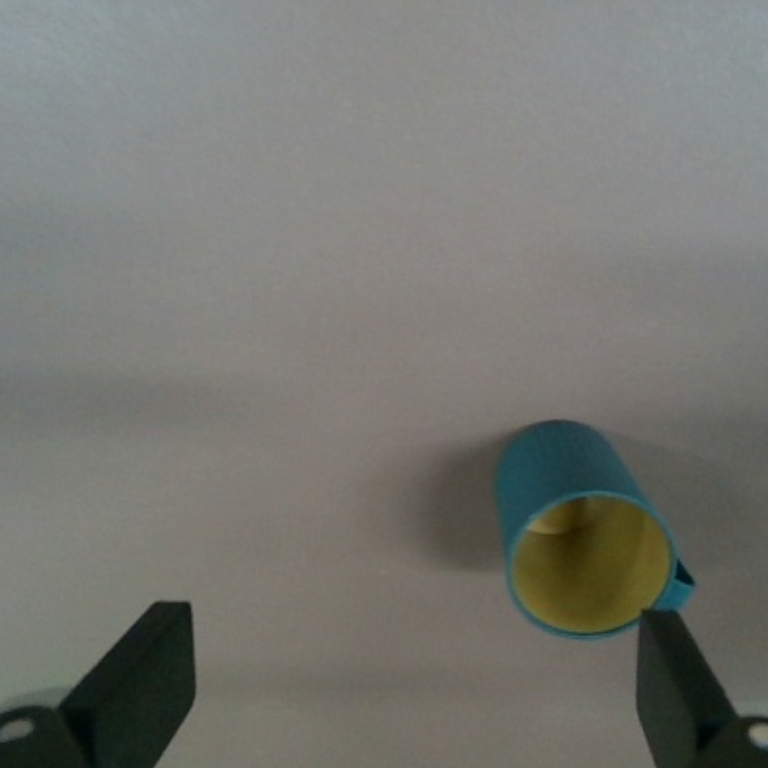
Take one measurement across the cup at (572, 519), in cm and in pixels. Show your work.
Real size: about 11.9 cm
Opposite edges: (531, 425), (620, 631)
Size in pixels = sqrt((620 - 531)^2 + (631 - 425)^2) = 224 px
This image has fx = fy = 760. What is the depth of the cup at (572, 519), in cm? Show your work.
Depth = focal length * real size / size in pixels = 760 * 11.9 / 224 = 40.4 cm
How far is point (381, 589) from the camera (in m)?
0.468
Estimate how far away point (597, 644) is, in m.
0.491
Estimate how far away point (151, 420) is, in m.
0.425
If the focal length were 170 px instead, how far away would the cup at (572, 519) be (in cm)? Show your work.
Depth = focal length * real size / size in pixels = 170 * 11.9 / 224 = 9.0 cm
